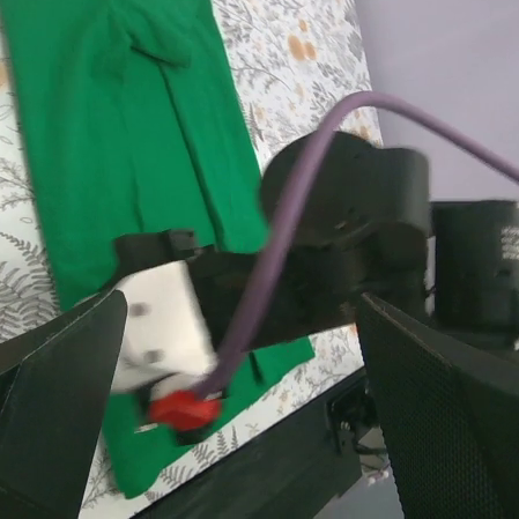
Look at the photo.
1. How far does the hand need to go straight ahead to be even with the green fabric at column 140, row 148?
24.4 centimetres
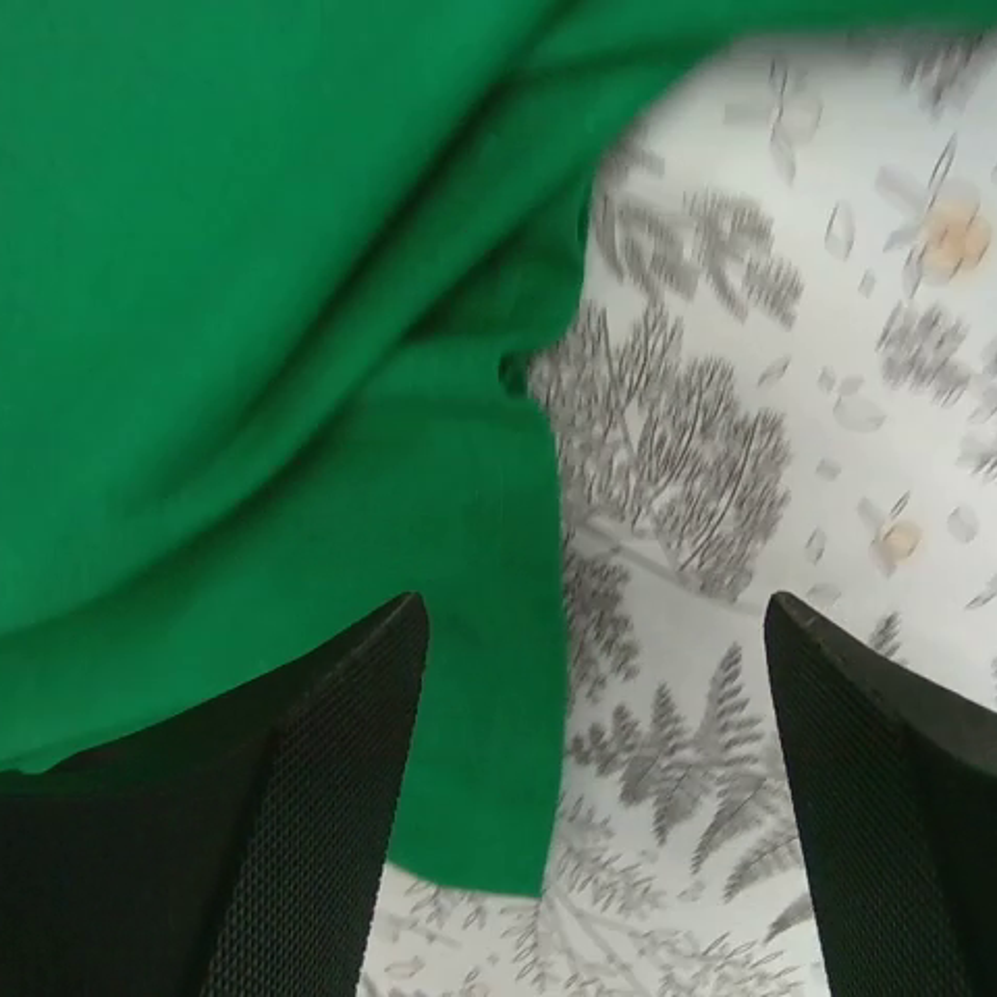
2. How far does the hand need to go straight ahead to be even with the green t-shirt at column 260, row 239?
4.7 centimetres
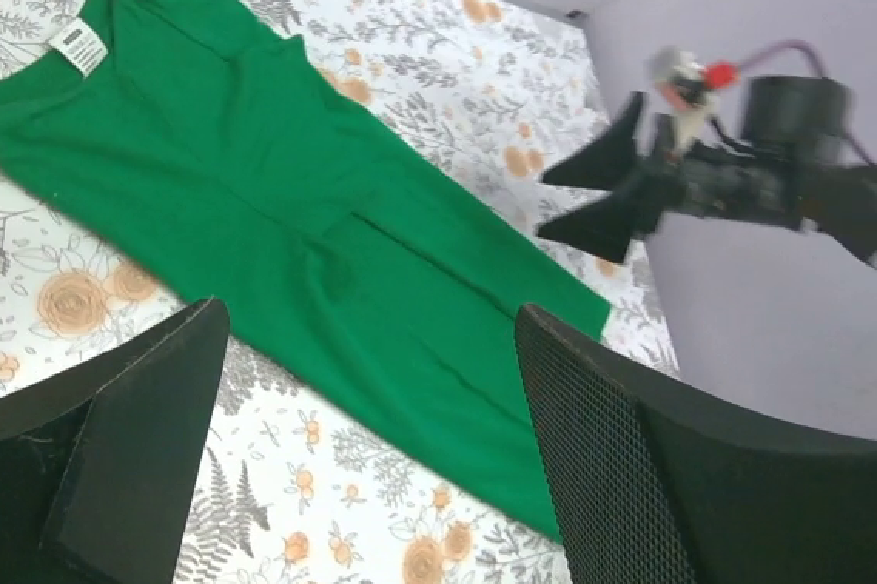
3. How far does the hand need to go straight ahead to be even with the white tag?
28.9 centimetres
